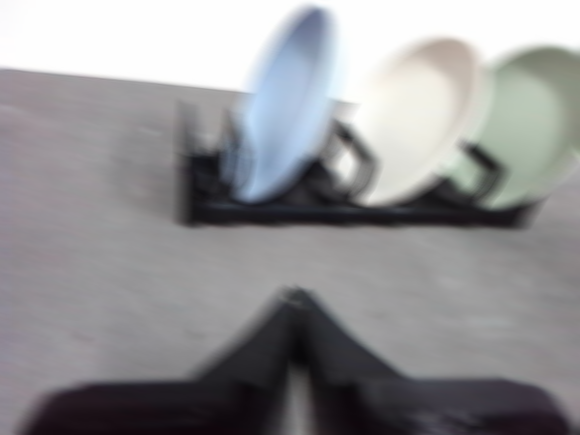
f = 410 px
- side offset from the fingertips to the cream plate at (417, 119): 135 millimetres right
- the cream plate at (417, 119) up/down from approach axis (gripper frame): 13 millimetres up
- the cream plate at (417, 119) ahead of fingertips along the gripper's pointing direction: 370 millimetres
